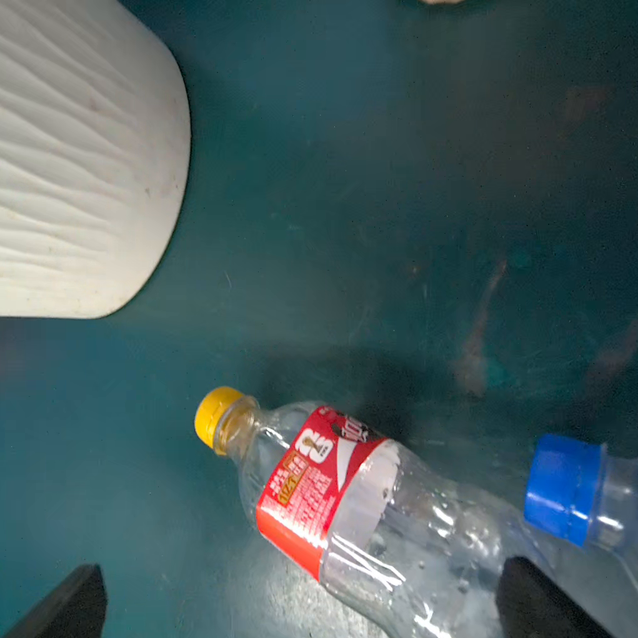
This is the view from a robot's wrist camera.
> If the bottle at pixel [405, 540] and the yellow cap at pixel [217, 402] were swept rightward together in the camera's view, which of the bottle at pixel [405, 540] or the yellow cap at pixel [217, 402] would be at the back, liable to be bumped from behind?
The yellow cap
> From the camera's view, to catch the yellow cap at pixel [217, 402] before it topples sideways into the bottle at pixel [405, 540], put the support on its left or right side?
Right
